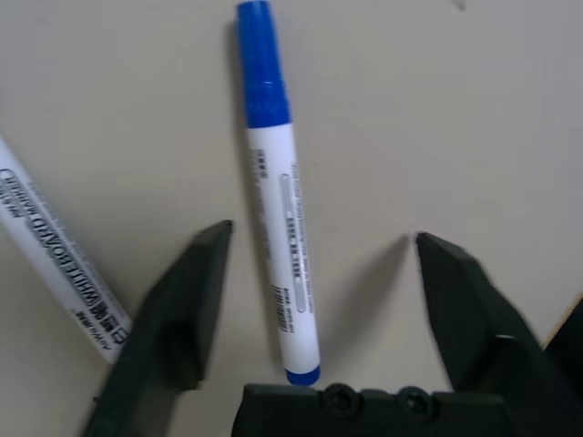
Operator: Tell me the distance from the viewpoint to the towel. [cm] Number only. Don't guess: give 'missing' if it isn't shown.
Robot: missing
